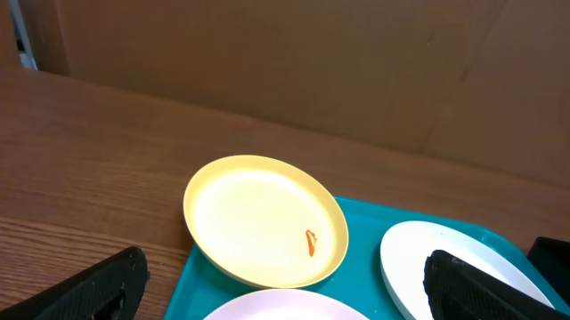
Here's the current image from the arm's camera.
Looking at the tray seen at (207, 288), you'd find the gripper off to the right in this shot.
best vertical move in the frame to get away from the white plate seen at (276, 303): up
